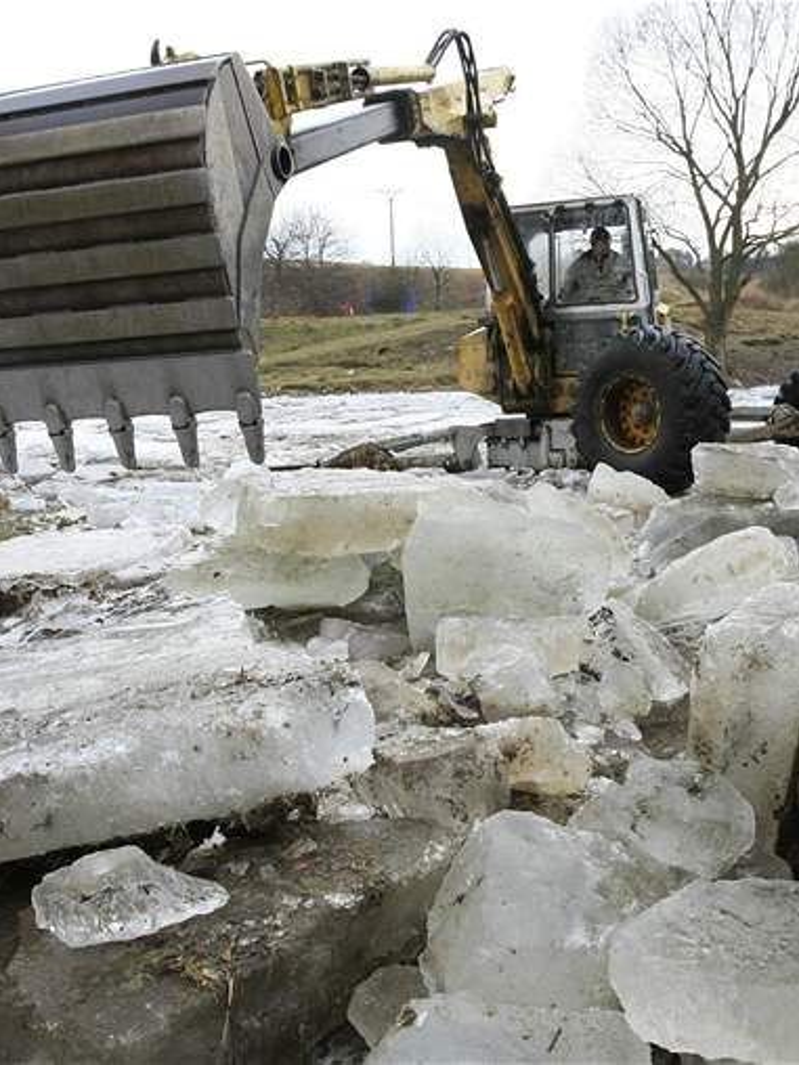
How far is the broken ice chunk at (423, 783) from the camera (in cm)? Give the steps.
Edges: (353, 779), (508, 782)
Real size ~ 21.7 cm
Apparent size = sqrt((508 - 353)**2 + (782 - 779)**2) = 155 px
Focal length ~ 900 px
Distance = focal length * real size / apparent size = 900 * 21.7 / 155 = 126.0 cm
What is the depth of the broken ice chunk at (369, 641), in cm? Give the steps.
Edges: (316, 638), (410, 645)
Real size ~ 22.1 cm
Apparent size = sqrt((410 - 316)**2 + (645 - 638)**2) = 94 px
Distance = focal length * real size / apparent size = 900 * 22.1 / 94 = 211.6 cm
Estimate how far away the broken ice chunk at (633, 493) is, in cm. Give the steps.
Edges: (590, 475), (669, 499)
Real size ~ 33.8 cm
Apparent size = sqrt((669 - 590)**2 + (499 - 475)**2) = 83 px
Distance = focal length * real size / apparent size = 900 * 33.8 / 83 = 366.5 cm
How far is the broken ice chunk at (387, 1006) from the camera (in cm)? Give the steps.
Edges: (353, 1029), (418, 967)
Real size ~ 8.9 cm
Apparent size = sqrt((418 - 353)**2 + (1029 - 967)**2) = 90 px
Distance = focal length * real size / apparent size = 900 * 8.9 / 90 = 89.0 cm
